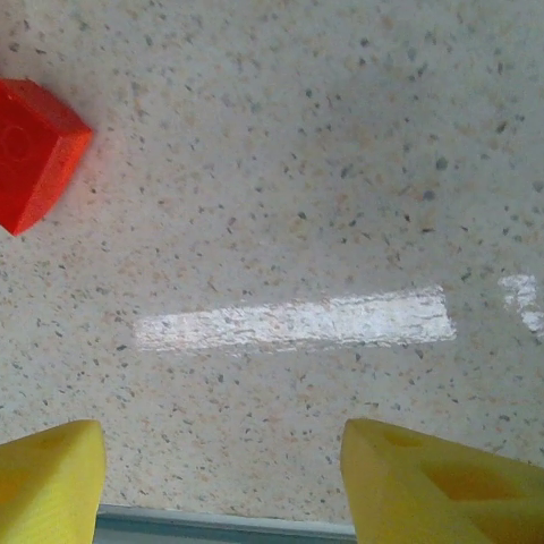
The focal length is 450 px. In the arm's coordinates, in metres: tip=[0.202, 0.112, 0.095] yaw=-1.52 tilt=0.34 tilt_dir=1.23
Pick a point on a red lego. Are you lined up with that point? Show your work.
Red lego: at (28, 142)
Spot straight below the gripper: (290, 297)
Gap right in the image ≈ -0.090 m
Gap up in the image ≈ 0.058 m
Image right, in the arm's axes = (cos(yaw), sin(yaw)) = (cos(-1.52), sin(-1.52)) = (0.051, -0.999)
Image up, in the arm's axes = (-sin(yaw), cos(yaw)) = (0.999, 0.051)
Move = gap right · image right + gap up · image up = -0.090 · (0.051, -0.999) + 0.058 · (0.999, 0.051) = (0.053, 0.093) m
Target = tip + move = (0.202, 0.112) + (0.053, 0.093) = (0.255, 0.205) m
Distance to move = √(0.053² + 0.093²) = 0.107 m
Lined up (within 0.02 m)? 0.107 ≥ 0.02, so no
